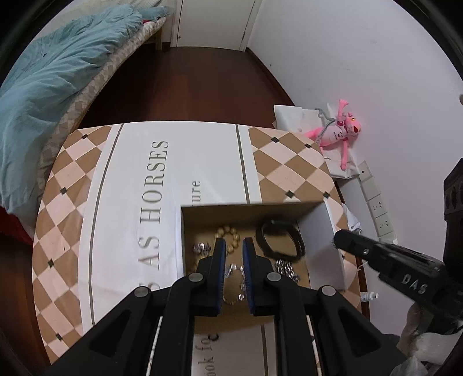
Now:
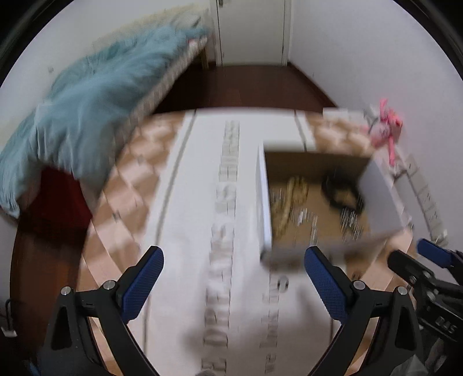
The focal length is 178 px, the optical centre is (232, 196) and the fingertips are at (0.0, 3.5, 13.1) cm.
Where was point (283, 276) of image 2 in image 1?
[213, 330]
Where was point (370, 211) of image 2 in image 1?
[311, 256]
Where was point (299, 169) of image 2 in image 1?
[228, 219]
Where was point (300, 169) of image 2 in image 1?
[230, 218]
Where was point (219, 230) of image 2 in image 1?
[144, 282]
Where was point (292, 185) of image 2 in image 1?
[221, 236]
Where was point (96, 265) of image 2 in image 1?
[46, 312]
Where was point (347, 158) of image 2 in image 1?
[289, 206]
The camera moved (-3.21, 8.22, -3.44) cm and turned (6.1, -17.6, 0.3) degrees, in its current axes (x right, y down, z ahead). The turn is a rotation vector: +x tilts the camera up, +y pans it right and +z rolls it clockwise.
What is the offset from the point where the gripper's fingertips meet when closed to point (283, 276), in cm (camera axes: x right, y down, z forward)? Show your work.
Match in image 1: (213, 330)
Lens distortion: too large to triangulate
Depth by eye: about 18.6 cm
Right of the camera: about 6.0 cm
Down from the camera: about 9.4 cm
Offset = (right, down, depth) - fingertips = (6.0, 9.4, 18.6) - (0.0, 3.5, 13.1) = (6.0, 5.9, 5.5) cm
Between the fingers? no
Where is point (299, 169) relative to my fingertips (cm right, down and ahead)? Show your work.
Match in image 1: (228, 219)
Lens distortion: small
Corrected for the turn = (228, 219) rotated by (-6.1, 17.6, -0.3) degrees = (285, 240)
Disparity in y = 240 - 169 = 71 px
Pixels from centre = 240 - 196 = 44 px
Depth = (focal length * move down - pixels from centre * move ahead) / disparity = (178 * 8.22 - 44 * (-3.44)) / 71 = (1463.16 - (-151.36)) / 71 = 1614.52 / 71 = 22.7 cm
Right of the camera: about 9.1 cm
Down from the camera: about -3.6 cm
Offset = (right, down, depth) - fingertips = (9.1, -3.6, 22.7) - (0.0, 3.5, 13.1) = (9.1, -7.1, 9.6) cm
Between the fingers? no
